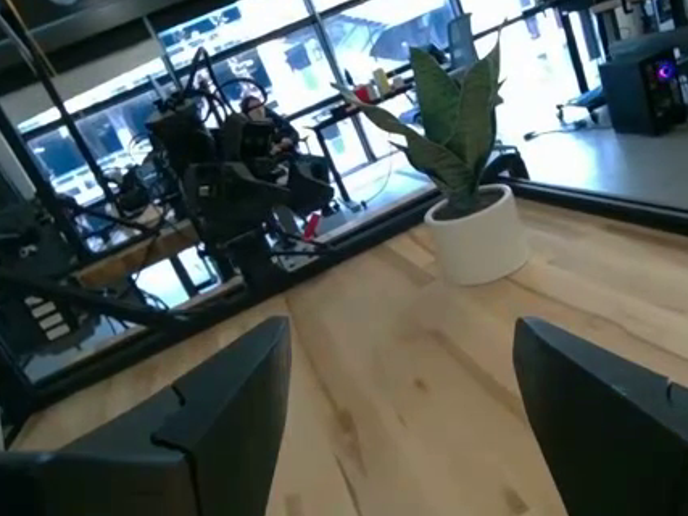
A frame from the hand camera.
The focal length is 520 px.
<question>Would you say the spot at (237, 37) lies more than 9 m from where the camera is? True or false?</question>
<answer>false</answer>
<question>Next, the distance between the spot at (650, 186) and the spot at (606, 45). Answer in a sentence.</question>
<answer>The 3D distance between the spot at (650, 186) and the spot at (606, 45) comes to 1.68 m.</answer>
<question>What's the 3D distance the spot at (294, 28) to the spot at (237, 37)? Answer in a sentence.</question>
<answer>Measured point to point, the spot at (294, 28) and the spot at (237, 37) are 0.48 m apart.</answer>
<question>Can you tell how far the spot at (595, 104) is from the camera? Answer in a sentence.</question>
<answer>Seen from the camera, the spot at (595, 104) lies at a depth of 3.64 m.</answer>
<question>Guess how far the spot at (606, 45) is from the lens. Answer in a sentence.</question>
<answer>The distance between the camera and the spot at (606, 45) comes out to 3.63 m.</answer>
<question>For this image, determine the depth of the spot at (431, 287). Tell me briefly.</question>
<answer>The spot at (431, 287) sits 0.57 m from the camera.</answer>
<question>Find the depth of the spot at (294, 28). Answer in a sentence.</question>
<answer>Relative to the camera, the spot at (294, 28) sits at a depth of 4.39 m.</answer>
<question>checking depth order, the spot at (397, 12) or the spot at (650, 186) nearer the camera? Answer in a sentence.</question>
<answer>Of the spot at (397, 12) and the spot at (650, 186), the lower depth value goes to the spot at (650, 186).</answer>
